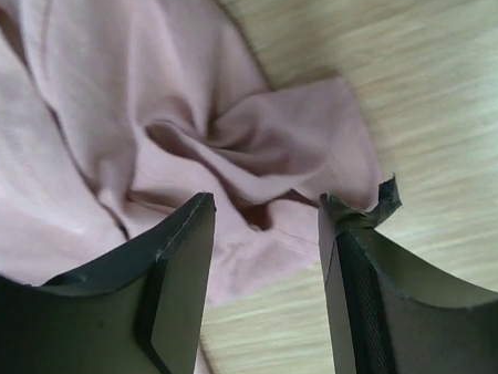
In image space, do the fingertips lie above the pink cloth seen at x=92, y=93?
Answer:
No.
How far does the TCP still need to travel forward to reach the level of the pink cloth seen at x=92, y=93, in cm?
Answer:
6cm.
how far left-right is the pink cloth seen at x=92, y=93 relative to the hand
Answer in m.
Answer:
Left by 0.08m.
